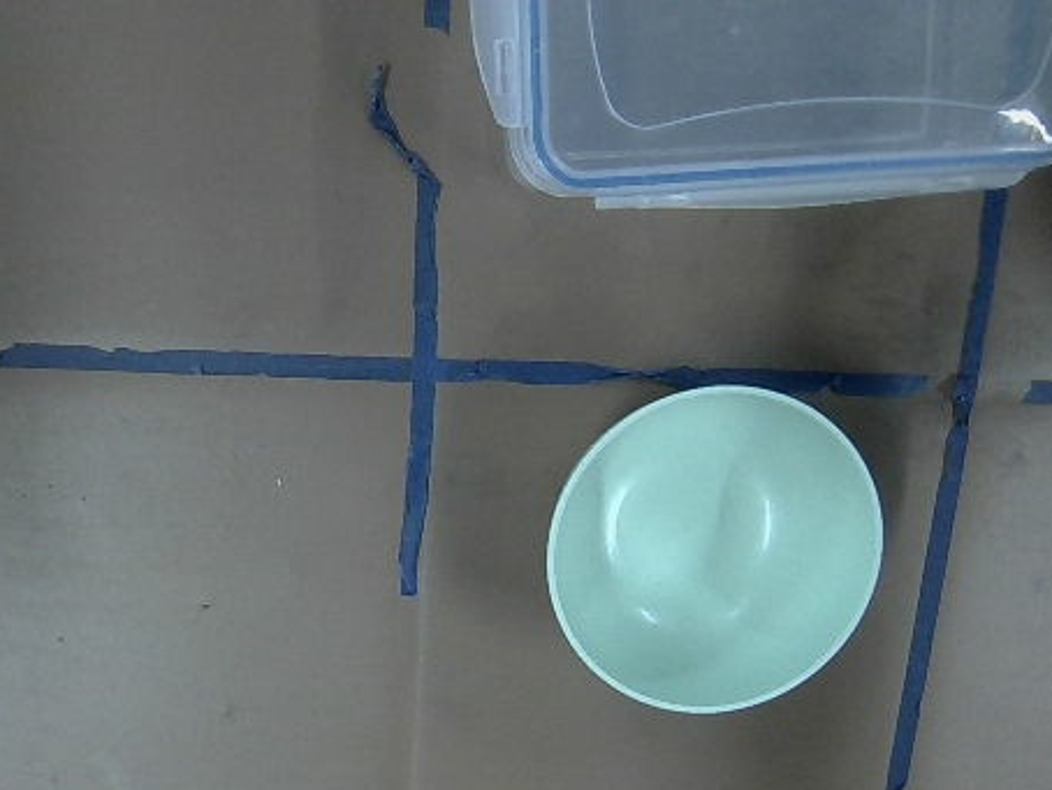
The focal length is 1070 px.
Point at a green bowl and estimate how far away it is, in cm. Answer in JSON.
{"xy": [714, 543], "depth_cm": 47.9}
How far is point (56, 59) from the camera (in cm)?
42.6
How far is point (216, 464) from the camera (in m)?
0.467
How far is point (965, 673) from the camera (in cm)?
50.2
